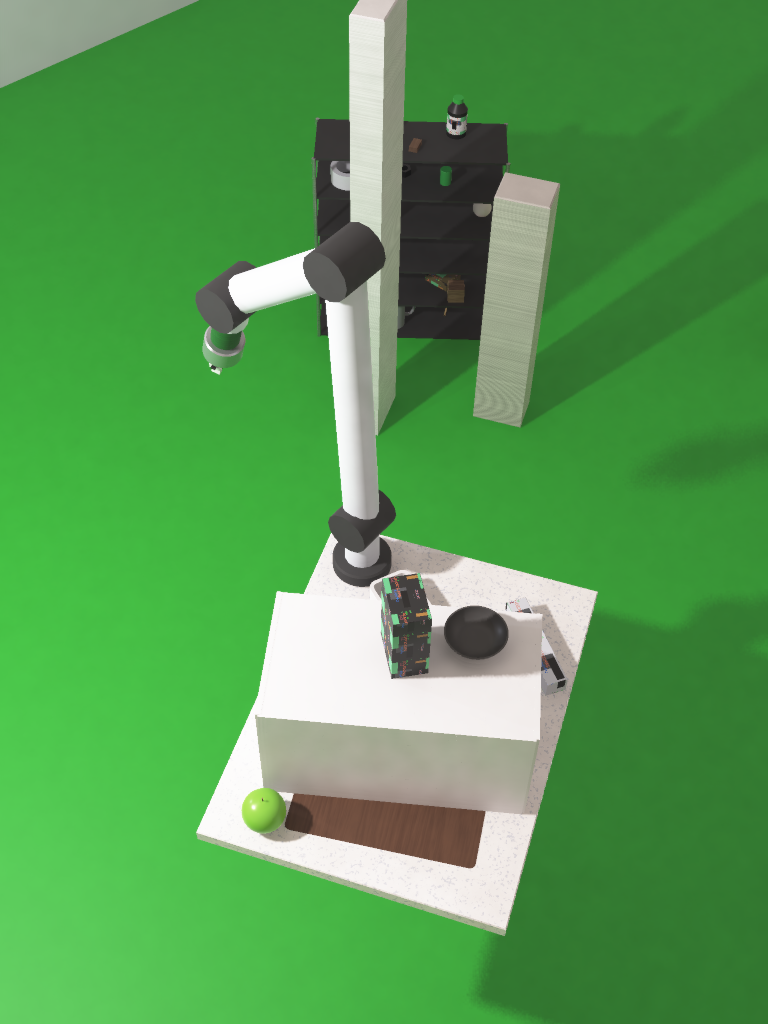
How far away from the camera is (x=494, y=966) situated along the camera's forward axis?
116.01 inches

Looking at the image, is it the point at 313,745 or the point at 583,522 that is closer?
the point at 313,745

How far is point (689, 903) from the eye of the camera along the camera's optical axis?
3.05 meters

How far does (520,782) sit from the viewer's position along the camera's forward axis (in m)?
2.30

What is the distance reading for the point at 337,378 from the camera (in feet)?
7.59

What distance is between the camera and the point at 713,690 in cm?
342.1

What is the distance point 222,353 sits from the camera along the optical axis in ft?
8.23

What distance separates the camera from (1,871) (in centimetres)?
307.3

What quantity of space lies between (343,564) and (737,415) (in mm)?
1847

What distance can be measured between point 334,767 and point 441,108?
3460mm

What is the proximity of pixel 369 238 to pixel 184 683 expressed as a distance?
1635 mm

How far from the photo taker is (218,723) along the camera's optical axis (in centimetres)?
333.6

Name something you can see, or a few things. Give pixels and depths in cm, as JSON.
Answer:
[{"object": "bowl", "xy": [476, 632], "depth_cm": 231.7}]

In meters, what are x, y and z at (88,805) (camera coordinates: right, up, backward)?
(-0.720, -0.715, -3.185)

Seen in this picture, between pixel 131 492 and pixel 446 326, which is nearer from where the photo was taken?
pixel 131 492

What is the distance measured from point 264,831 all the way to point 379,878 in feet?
0.72

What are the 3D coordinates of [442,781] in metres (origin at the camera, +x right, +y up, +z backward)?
(0.104, -0.478, -2.320)
